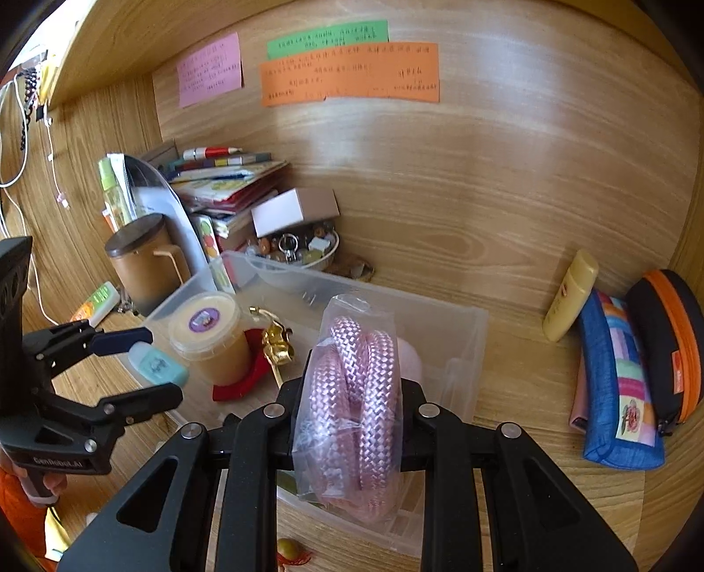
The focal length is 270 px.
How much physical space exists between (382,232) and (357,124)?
0.422 feet

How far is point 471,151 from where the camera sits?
0.215 metres

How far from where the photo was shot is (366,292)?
0.210 meters

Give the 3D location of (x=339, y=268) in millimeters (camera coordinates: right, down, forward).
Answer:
(-9, -29, 335)

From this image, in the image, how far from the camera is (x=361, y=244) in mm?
335

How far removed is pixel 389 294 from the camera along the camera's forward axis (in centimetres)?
20.2

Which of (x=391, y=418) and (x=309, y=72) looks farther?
(x=309, y=72)

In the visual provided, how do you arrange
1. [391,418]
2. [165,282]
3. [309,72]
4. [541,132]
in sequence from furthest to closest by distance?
[165,282]
[309,72]
[541,132]
[391,418]

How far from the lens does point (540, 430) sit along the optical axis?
0.168 meters

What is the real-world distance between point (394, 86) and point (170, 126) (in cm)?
39.1

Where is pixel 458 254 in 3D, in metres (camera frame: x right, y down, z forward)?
(0.124, -0.043, 0.286)

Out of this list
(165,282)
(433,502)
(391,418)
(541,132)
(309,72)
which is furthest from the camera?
(165,282)

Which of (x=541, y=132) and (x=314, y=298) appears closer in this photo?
(x=541, y=132)

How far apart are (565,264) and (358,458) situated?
29.8 centimetres

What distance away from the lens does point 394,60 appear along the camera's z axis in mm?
185

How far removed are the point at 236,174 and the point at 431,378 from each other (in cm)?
28.8

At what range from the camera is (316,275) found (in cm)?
22.5

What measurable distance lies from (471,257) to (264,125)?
0.299 m

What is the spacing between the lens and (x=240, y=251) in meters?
0.302

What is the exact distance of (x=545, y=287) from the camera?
0.254 meters

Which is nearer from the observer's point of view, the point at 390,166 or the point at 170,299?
the point at 170,299

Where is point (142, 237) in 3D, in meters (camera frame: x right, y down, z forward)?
(-0.231, -0.061, 0.238)

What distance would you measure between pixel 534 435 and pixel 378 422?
199 mm
